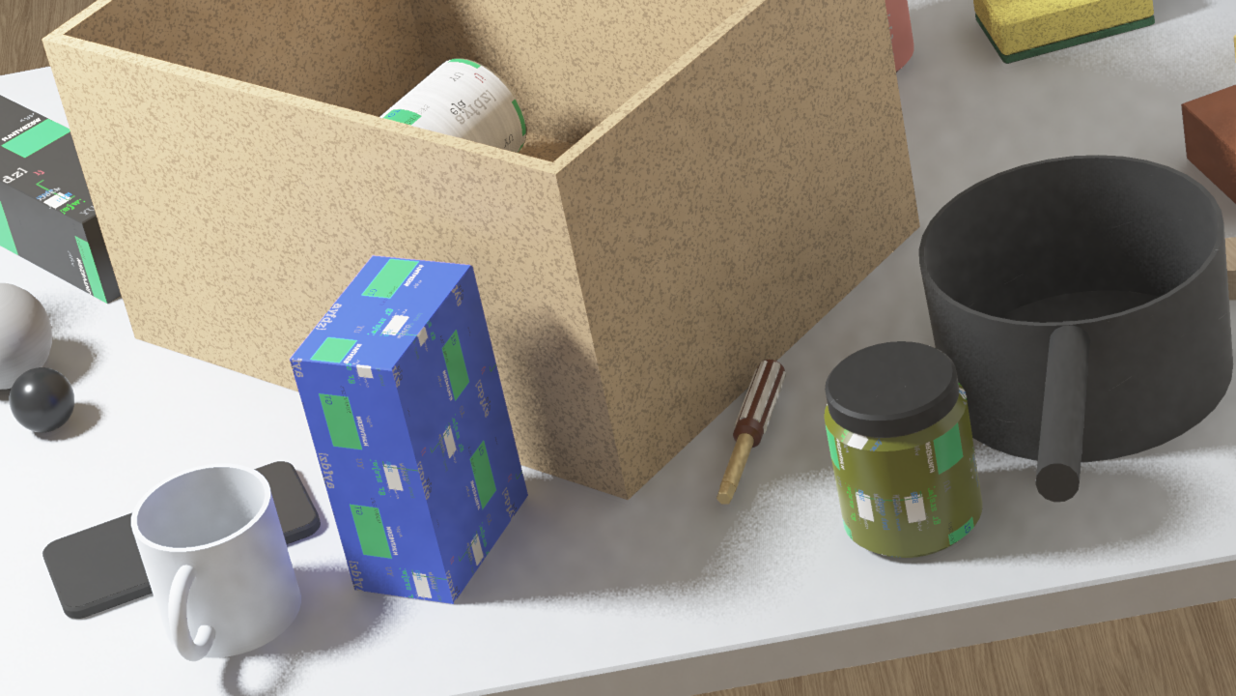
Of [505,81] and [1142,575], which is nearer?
[1142,575]

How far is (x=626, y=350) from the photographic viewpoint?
1.98 m

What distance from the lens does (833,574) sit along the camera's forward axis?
75.89 inches

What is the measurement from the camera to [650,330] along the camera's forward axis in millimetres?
1994

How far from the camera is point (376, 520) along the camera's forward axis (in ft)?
6.40

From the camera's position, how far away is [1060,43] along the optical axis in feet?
7.66

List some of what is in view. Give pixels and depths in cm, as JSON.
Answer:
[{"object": "screwdriver", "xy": [752, 422], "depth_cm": 202.8}, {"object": "ball", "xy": [42, 399], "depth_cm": 215.4}]

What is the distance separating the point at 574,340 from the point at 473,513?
0.11 metres

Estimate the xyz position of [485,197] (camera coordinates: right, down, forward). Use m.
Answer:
(-0.073, -0.082, 1.942)

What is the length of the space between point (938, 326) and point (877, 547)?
140 mm

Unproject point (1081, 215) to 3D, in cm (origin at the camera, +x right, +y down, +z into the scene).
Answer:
(27.0, -7.7, 206.9)

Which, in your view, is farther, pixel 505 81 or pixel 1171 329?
pixel 505 81

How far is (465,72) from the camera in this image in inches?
88.65

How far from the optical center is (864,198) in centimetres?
213.6

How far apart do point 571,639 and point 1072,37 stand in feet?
2.09

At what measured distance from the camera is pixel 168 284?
2.19 meters

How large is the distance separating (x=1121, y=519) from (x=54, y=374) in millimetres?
666

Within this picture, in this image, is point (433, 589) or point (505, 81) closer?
point (433, 589)
